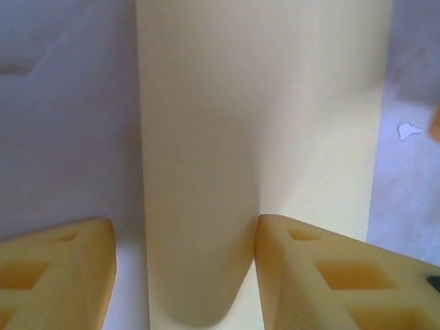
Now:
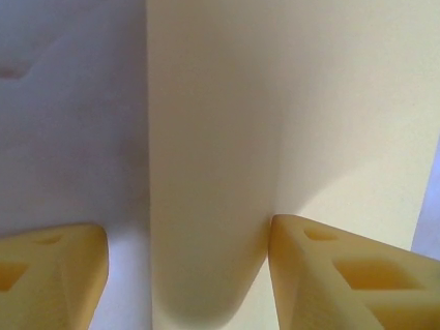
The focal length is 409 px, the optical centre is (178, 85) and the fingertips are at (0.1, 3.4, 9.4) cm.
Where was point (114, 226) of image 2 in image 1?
[118, 217]
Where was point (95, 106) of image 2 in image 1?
[96, 97]
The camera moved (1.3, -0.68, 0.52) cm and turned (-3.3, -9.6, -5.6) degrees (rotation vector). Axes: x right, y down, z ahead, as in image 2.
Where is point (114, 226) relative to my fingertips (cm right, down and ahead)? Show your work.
Match in image 1: (118, 217)
Lens distortion: small
With the camera's turn undone = (118, 217) rotated by (3.3, 9.6, 5.6) degrees = (176, 187)
Disparity in x = 176 − 114 = 62 px
Pixels from centre = 176 − 178 = -2 px
Depth = (focal length × move right − pixels from centre × move ahead) ÷ disparity = (409 × 1.3 − (-2) × 0.52) ÷ 62 = (531.7 − (-1.04)) ÷ 62 = 532.74 ÷ 62 = 8.6 cm
Right of the camera = (x − centre x) × depth ÷ focal length = (114 − 178) × 8.6 ÷ 409 = -1.3 cm
Down from the camera = (y − centre y) × depth ÷ focal length = (226 − 85) × 8.6 ÷ 409 = 3.0 cm
Offset = (right, down, depth) − fingertips = (-1.3, 3.0, 8.6) − (0.1, 3.4, 9.4) = (-1.4, -0.4, -0.8) cm
Would closing now pinch that exact spot? yes
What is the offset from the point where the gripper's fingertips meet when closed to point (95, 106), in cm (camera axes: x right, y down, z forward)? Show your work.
Match in image 1: (96, 97)
Lens distortion: small
With the camera's turn undone = (96, 97) rotated by (3.3, 9.6, 5.6) degrees = (166, 69)
Disparity in x = 166 − 95 = 71 px
Pixels from centre = 166 − 178 = -12 px
Depth = (focal length × move right − pixels from centre × move ahead) ÷ disparity = (409 × 1.3 − (-12) × 0.52) ÷ 71 = (531.7 − (-6.24)) ÷ 71 = 537.94 ÷ 71 = 7.6 cm
Right of the camera = (x − centre x) × depth ÷ focal length = (95 − 178) × 7.6 ÷ 409 = -1.5 cm
Down from the camera = (y − centre y) × depth ÷ focal length = (106 − 85) × 7.6 ÷ 409 = 0.4 cm
Offset = (right, down, depth) − fingertips = (-1.5, 0.4, 7.6) − (0.1, 3.4, 9.4) = (-1.6, -3.0, -1.8) cm
Would closing now pinch that exact spot? no
